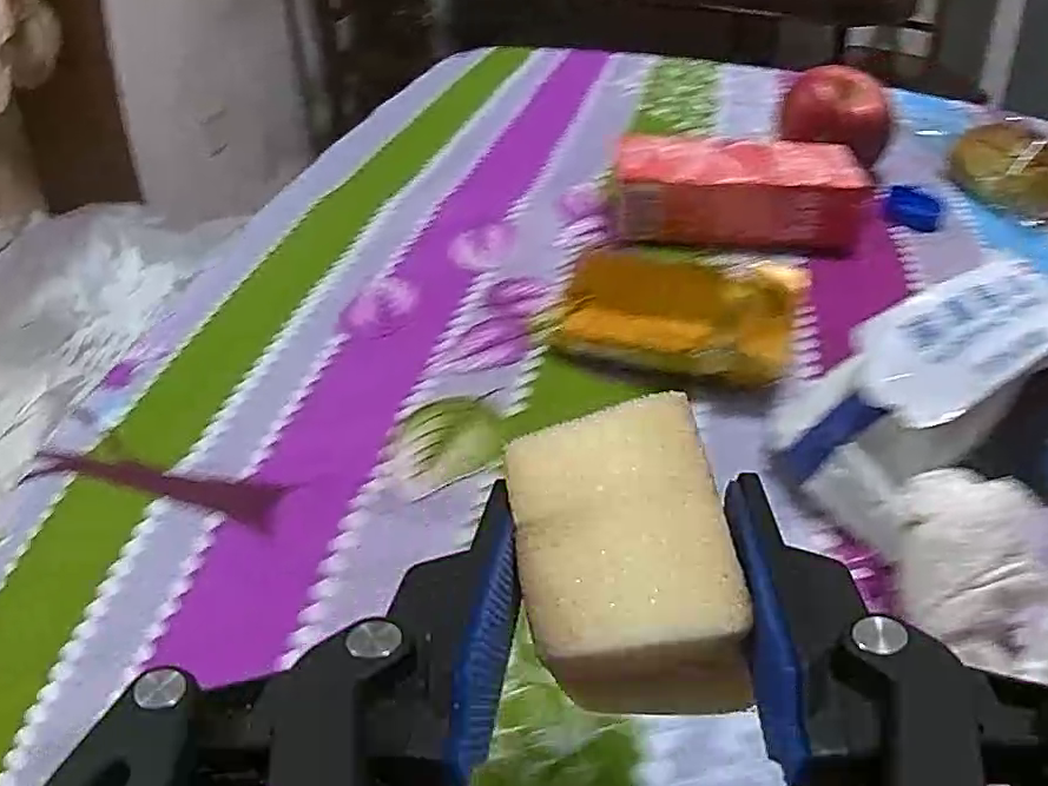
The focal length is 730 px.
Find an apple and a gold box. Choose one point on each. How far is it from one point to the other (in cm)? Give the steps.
Apple: at (835, 111), depth ≈ 42.2 cm
Gold box: at (681, 317), depth ≈ 29.7 cm
Gap in the image plane ≈ 16.8 cm
Depth gap = 42.2 − 29.7 = 12.5 cm
Straight-line distance = √(gap in the image plane² + depth gap²) = √(16.8² + 12.5²) = 20.9 cm
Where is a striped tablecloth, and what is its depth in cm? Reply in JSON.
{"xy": [340, 317], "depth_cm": 30.6}
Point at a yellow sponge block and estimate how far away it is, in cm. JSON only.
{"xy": [623, 547], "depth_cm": 10.2}
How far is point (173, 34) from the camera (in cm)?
127.1
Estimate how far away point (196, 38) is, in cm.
135.2
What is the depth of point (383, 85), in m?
1.893
